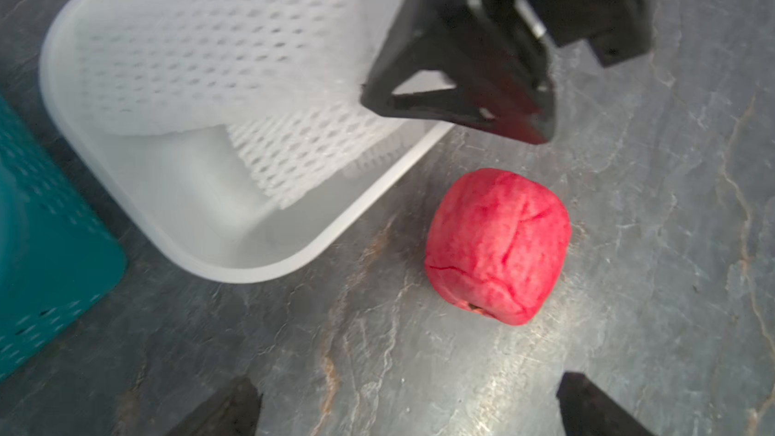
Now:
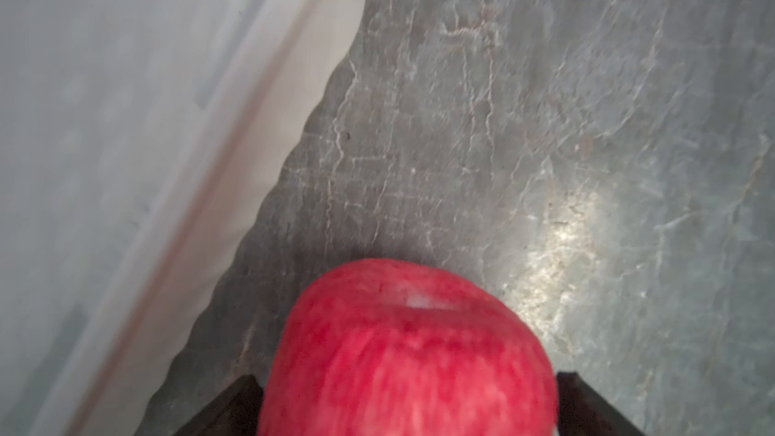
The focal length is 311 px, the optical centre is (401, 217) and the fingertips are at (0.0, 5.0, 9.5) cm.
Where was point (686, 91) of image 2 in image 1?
[636, 163]
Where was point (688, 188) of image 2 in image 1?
[635, 211]
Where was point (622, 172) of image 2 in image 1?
[602, 192]
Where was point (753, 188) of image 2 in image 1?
[668, 221]
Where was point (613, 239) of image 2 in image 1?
[594, 227]
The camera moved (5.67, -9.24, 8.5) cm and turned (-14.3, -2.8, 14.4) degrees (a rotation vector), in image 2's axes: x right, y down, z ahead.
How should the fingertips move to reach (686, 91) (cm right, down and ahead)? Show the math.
Same point in image 1: (636, 163)
Lens distortion: small
With the camera's turn undone = (636, 163) rotated by (14.3, 2.8, -14.4) degrees = (654, 4)
Shift in y = 4 − 91 = -87 px
Pixels from centre = 4 − 217 = -213 px
Depth = (focal length × move down − pixels from centre × move ahead) / shift = (311 × (-9.24) − (-213) × 8.5) / (-87) = (-2873.64 − (-1810.5)) / (-87) = -1063.14 / (-87) = 12.2 cm
Right of the camera ≈ 11.2 cm
Down from the camera ≈ -4.6 cm
From the fingertips = (right, down, depth) − fingertips = (11.2, -4.6, 12.2) − (0.0, 5.0, 9.5) = (11.2, -9.6, 2.7) cm
If I closed now, would that point be between the fingertips? no
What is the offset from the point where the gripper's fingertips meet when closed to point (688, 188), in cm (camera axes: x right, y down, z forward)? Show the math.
Same point in image 1: (635, 211)
Lens distortion: small
With the camera's turn undone = (635, 211) rotated by (14.3, 2.8, -14.4) degrees = (656, 63)
Shift in y = 63 − 188 = -125 px
Pixels from centre = 63 − 217 = -154 px
Depth = (focal length × move down − pixels from centre × move ahead) / shift = (311 × (-9.24) − (-154) × 8.5) / (-125) = (-2873.64 − (-1309)) / (-125) = -1564.64 / (-125) = 12.5 cm
Right of the camera = (x − centre x) × depth / focal length = (688 − 401) × 12.5 / 311 = 11.5 cm
Down from the camera = (y − centre y) × depth / focal length = (188 − 217) × 12.5 / 311 = -1.2 cm
From the fingertips = (right, down, depth) − fingertips = (11.5, -1.2, 12.5) − (0.0, 5.0, 9.5) = (11.5, -6.2, 3.0) cm
If I closed now, would that point be between the fingertips? no
